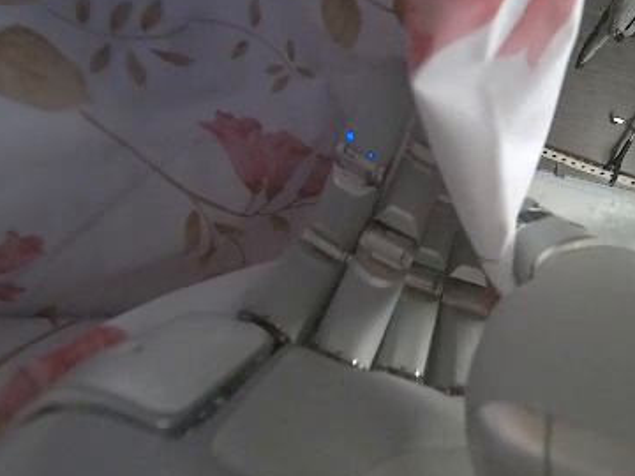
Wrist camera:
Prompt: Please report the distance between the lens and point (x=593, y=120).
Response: 1.46 m.

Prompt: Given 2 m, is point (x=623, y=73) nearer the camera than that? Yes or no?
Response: Yes.

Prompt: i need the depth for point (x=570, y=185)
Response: 0.64 m.

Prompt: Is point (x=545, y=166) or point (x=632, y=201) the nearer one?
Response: Point (x=632, y=201).

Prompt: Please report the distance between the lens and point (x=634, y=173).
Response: 1.49 m.

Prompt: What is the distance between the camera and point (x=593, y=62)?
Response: 1.34 m.

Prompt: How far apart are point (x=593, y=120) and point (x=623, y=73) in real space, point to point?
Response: 0.19 m.

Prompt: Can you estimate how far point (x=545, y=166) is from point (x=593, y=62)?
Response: 0.44 m.

